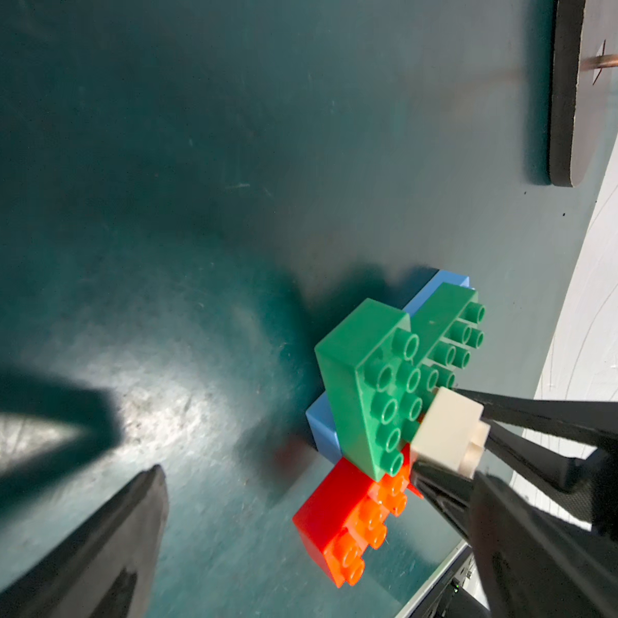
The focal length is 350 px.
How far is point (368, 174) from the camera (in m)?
0.147
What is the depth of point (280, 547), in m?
0.169
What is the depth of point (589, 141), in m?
0.343
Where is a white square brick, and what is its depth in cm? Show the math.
Position in the image: (448, 434)
Edge pixels: (440, 466), (468, 398)
Size in pixels = √((468 - 440)² + (466 - 398)²) = 74 px
Physical size ≈ 3.0 cm
Depth = focal length × physical size / size in pixels = 350 × 3.0 / 74 = 14.2 cm
